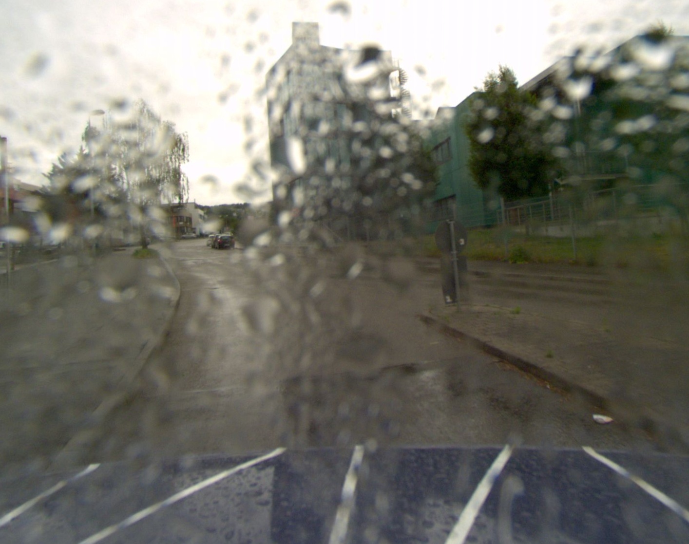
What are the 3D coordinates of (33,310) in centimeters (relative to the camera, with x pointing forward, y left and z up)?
(953, 637, -75)

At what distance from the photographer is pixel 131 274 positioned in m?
18.6

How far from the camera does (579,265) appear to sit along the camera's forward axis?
1280 centimetres

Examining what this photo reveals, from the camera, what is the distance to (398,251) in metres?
22.4

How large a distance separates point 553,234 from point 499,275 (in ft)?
29.0

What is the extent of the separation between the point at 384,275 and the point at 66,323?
9.29 metres

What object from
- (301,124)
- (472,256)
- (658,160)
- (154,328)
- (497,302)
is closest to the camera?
(154,328)

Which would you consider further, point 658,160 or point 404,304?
point 658,160

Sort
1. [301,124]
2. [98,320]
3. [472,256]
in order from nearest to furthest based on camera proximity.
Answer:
[98,320] → [472,256] → [301,124]

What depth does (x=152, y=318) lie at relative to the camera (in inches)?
330

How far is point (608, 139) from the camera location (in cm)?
2134

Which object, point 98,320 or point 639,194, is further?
point 639,194

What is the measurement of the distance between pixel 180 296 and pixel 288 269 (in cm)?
801

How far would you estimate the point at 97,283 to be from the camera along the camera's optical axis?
15.4 metres

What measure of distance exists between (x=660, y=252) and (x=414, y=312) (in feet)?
30.0

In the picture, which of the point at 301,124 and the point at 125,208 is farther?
the point at 301,124

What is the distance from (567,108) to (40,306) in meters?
25.9

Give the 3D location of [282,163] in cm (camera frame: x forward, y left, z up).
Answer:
(5151, 720, 1287)

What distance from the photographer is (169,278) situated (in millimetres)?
16688

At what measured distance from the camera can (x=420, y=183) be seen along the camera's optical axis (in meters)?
26.3

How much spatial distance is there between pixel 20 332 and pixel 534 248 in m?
15.5

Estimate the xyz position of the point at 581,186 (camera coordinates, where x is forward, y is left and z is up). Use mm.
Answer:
(21277, -11831, 4276)

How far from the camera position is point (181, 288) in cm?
1380
